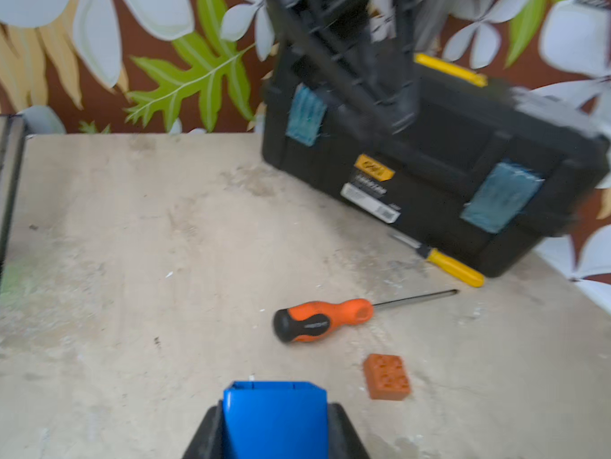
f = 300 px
Width of the orange-brown brick please. Answer in a sentence. The orange-brown brick has a width of 1.4 inches.
In terms of depth, which comes first from the camera: the orange-handled screwdriver @ (307,321) or the yellow-handled screwdriver @ (453,267)? Answer in a sentence. Looking at the orange-handled screwdriver @ (307,321) and the yellow-handled screwdriver @ (453,267), the camera sits closer to the orange-handled screwdriver.
Guess how far the orange-brown brick is from the lens. Answer in a sentence. The estimated depth of the orange-brown brick from the camera is 10.2 inches.
